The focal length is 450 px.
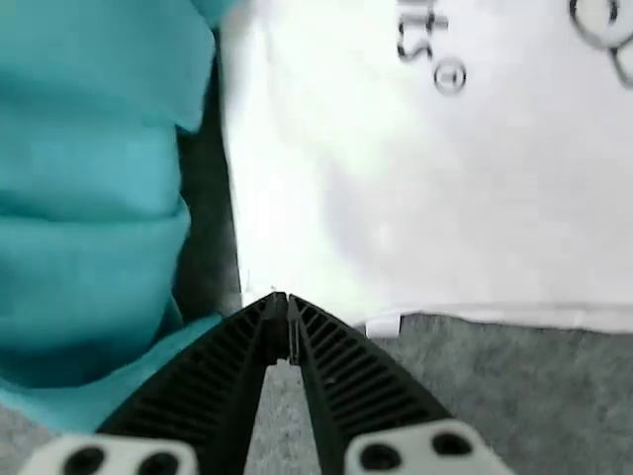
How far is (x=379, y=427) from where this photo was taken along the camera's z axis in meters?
0.082

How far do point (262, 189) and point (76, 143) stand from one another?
0.237ft

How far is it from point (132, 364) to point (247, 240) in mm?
64

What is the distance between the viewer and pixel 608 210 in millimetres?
178

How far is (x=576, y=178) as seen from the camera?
177 mm

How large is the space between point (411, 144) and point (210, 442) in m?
0.136

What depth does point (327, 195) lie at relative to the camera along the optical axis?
0.183 meters

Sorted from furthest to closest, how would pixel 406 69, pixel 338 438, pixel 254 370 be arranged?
pixel 406 69 > pixel 254 370 > pixel 338 438

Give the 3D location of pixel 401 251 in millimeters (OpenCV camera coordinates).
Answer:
(41, 7, 188)

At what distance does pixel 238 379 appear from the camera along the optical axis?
0.095m

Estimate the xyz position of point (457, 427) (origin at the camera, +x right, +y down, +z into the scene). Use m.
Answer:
(0.027, 0.033, 0.078)

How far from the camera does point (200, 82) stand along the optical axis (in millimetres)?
150

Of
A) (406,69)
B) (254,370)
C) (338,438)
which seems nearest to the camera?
(338,438)

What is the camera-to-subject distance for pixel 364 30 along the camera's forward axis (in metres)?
0.169

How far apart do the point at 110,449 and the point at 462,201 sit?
153 millimetres

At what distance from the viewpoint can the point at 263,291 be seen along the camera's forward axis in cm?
19.1

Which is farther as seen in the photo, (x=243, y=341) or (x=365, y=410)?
(x=243, y=341)

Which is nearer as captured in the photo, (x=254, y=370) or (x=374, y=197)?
(x=254, y=370)

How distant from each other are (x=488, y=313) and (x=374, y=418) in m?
0.122

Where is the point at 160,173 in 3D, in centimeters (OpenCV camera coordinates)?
(-4.5, -1.9, 14.4)

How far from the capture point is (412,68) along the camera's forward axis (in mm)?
172

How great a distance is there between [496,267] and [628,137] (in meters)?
0.069

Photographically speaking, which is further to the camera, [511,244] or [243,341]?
[511,244]
